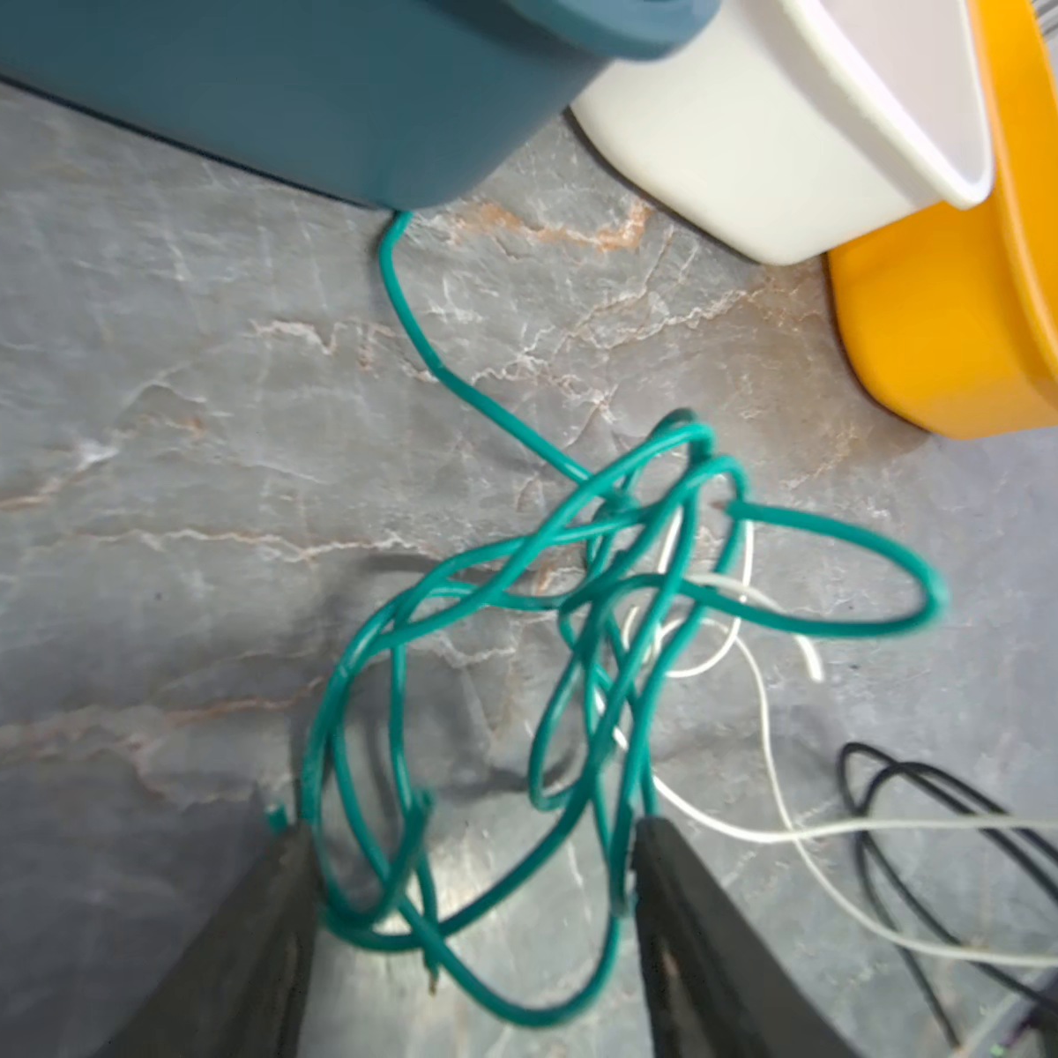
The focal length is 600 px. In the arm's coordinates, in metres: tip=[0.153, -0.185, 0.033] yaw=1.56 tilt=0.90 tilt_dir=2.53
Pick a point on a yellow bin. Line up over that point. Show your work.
Yellow bin: at (967, 295)
Spot straight below the gripper: (400, 840)
Gap right in the picture ≈ 0.205 m
Gap up in the picture ≈ 0.153 m
Picture right, in the arm's axes = (cos(yaw), sin(yaw)) = (cos(1.56), sin(1.56)) = (0.011, 1.000)
Picture up, in the arm's axes = (-sin(yaw), cos(yaw)) = (-1.000, 0.011)
Move = gap right × picture right + gap up × picture up = 0.205 × (0.011, 1.000) + 0.153 × (-1.000, 0.011) = (-0.151, 0.207) m
Goal = tip + move = (0.153, -0.185) + (-0.151, 0.207) = (0.002, 0.022) m
Length of the move = √((-0.151)² + 0.207²) = 0.256 m
Already lined up (within 0.02 m)? 0.256 ≥ 0.02, so no
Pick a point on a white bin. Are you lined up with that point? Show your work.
White bin: at (808, 126)
Spot straight below the gripper: (400, 840)
Gap right in the picture ≈ 0.087 m
Gap up in the picture ≈ 0.155 m
Picture right, in the arm's axes = (cos(yaw), sin(yaw)) = (cos(1.56), sin(1.56)) = (0.011, 1.000)
Picture up, in the arm's axes = (-sin(yaw), cos(yaw)) = (-1.000, 0.011)
Move = gap right × picture right + gap up × picture up = 0.087 × (0.011, 1.000) + 0.155 × (-1.000, 0.011) = (-0.154, 0.089) m
Goal = tip + move = (0.153, -0.185) + (-0.154, 0.089) = (-0.001, -0.096) m
Length of the move = √((-0.154)² + 0.089²) = 0.178 m
Lined up (within 0.02 m)? 0.178 ≥ 0.02, so no
